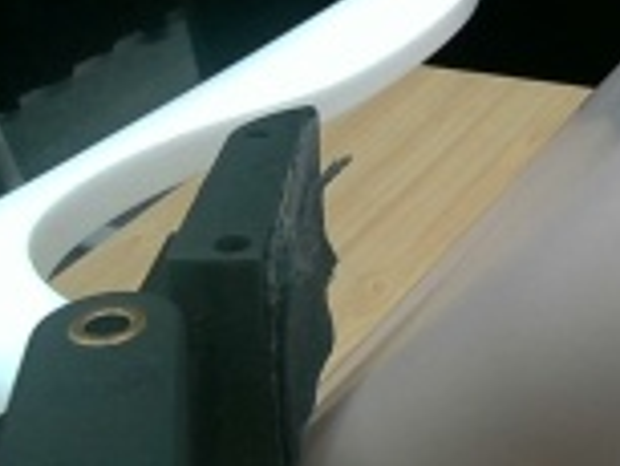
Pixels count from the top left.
Which one is more in the foreground, the point at (123,62) or the point at (224,407)? Tell me briefly. The point at (224,407), I think.
What's the range from the camera to the point at (269,346)? Tell me briefly. Somewhere near 83 millimetres.
I want to know how far the point at (147,66) is from the point at (176,370). Tell me briefly. Estimated: 2504 millimetres.
Which lies at the greater depth: the point at (147,66) or the point at (176,370)? Tell me briefly. The point at (147,66).
